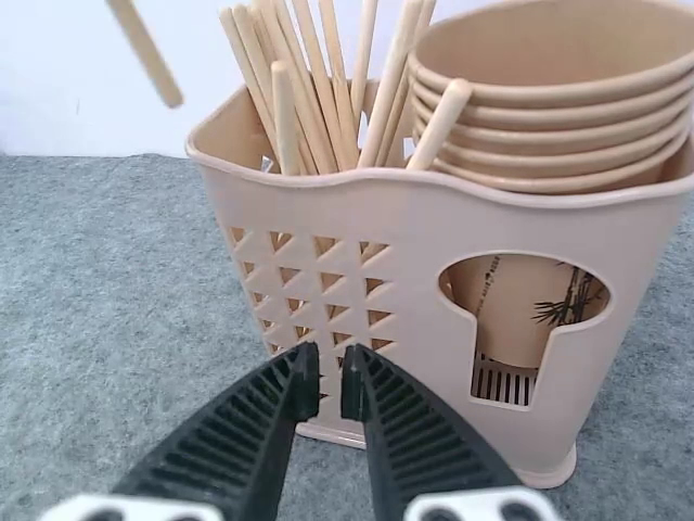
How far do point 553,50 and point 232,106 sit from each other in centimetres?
11.2

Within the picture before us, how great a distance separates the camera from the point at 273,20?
0.178m

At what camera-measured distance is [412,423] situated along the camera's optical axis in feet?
0.319

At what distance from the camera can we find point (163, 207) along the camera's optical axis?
16.90 inches

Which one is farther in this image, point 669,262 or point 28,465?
point 669,262

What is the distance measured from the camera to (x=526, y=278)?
15.6 centimetres

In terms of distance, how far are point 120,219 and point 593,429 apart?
384mm

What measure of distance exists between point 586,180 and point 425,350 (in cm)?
8.9

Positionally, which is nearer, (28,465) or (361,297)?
(361,297)

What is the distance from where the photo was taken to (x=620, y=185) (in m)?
0.126

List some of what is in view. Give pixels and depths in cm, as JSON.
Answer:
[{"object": "basket wall", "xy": [325, 228], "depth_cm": 15.5}]

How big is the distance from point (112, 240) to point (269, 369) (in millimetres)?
339

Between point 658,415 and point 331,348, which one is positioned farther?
point 658,415

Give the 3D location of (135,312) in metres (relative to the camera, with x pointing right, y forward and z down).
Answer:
(-0.151, 0.333, 0.035)

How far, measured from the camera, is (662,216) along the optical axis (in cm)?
12.2

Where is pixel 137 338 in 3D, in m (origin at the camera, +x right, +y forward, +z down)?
(-0.141, 0.314, 0.049)

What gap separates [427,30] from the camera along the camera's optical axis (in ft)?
0.496

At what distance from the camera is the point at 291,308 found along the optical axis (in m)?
0.196
